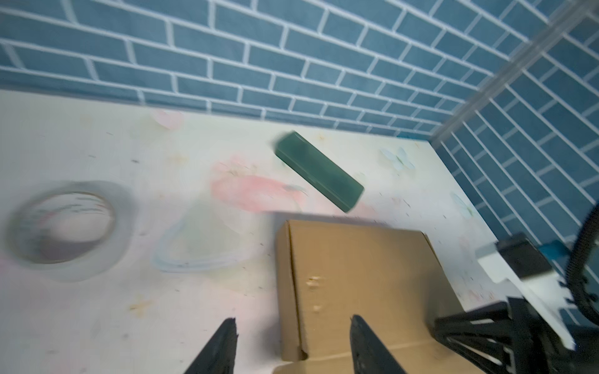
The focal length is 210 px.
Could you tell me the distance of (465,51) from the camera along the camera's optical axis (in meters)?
0.52

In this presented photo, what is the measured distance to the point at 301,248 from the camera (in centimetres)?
28.4

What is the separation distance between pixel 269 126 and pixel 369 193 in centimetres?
27.7

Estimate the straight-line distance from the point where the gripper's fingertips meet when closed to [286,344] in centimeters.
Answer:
19.7

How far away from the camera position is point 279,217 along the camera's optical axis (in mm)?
373

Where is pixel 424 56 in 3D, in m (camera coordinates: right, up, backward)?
(0.316, 0.328, -0.498)

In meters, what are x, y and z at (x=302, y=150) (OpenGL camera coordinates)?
(0.024, 0.107, -0.447)

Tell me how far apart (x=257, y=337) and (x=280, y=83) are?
455 mm

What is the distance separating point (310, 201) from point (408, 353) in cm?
25.9

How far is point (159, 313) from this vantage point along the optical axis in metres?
0.25

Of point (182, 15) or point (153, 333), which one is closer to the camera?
point (153, 333)

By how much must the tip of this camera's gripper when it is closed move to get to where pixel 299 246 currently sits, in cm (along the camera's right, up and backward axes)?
(1.1, -0.3, -19.0)

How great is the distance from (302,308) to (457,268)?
0.42 meters

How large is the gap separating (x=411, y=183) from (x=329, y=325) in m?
0.47

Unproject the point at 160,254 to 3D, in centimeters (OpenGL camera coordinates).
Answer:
(-17.5, -6.2, -28.2)

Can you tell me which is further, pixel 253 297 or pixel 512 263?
pixel 253 297

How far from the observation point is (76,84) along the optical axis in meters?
0.37

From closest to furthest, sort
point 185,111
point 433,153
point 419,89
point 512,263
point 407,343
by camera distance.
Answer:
point 512,263, point 407,343, point 185,111, point 419,89, point 433,153

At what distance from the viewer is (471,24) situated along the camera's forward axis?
46.3cm

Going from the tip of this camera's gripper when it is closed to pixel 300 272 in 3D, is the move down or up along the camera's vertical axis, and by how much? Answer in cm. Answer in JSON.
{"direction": "down", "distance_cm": 3.0}

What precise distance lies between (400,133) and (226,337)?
2.638ft

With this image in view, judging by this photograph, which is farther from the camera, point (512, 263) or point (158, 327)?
point (158, 327)

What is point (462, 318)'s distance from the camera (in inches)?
10.11

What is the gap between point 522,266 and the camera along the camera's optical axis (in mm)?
201

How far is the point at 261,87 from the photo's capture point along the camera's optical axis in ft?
1.52

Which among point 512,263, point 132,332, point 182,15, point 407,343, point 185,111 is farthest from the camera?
point 185,111

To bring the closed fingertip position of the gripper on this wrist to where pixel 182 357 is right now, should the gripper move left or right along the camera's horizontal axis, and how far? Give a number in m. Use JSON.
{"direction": "left", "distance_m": 0.121}
